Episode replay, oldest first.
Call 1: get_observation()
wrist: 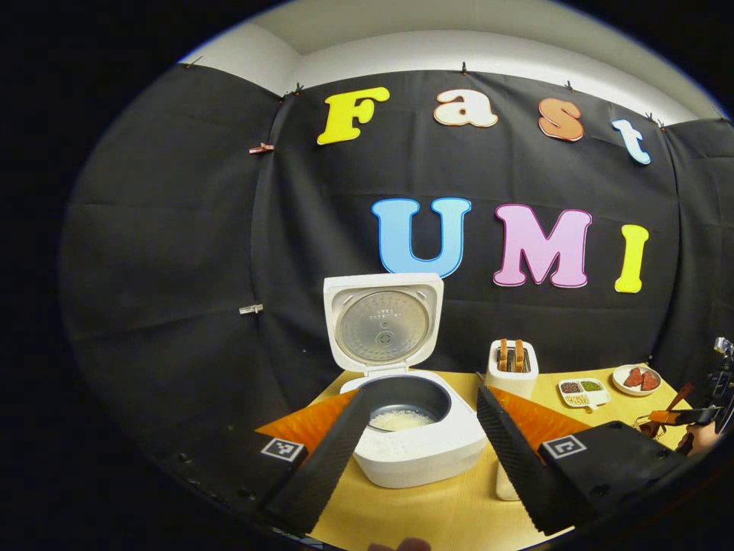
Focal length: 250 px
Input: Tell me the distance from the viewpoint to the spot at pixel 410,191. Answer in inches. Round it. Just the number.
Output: 30
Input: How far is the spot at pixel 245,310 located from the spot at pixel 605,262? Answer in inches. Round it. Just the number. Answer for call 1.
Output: 52
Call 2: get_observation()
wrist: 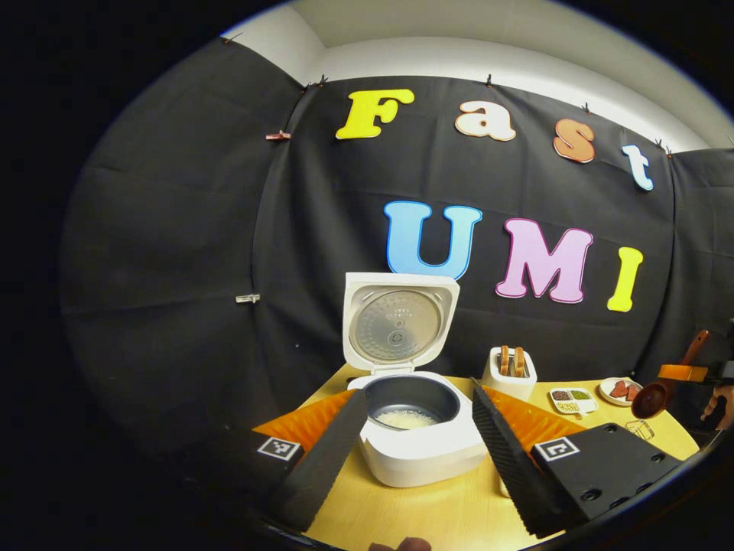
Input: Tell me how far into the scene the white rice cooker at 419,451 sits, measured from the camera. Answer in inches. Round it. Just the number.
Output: 10
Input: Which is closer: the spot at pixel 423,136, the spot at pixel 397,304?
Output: spot at pixel 397,304
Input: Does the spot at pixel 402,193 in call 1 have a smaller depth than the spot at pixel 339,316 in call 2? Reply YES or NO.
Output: YES
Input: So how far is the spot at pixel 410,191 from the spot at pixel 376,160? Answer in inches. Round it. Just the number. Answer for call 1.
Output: 8
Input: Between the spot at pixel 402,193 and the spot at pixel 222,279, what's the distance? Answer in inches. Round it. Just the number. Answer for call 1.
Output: 29
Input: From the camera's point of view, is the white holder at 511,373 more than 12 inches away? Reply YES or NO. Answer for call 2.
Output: YES
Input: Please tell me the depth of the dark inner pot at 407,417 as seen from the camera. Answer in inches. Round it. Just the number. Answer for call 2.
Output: 18
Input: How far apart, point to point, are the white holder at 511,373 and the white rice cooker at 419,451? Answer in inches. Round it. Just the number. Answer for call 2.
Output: 15
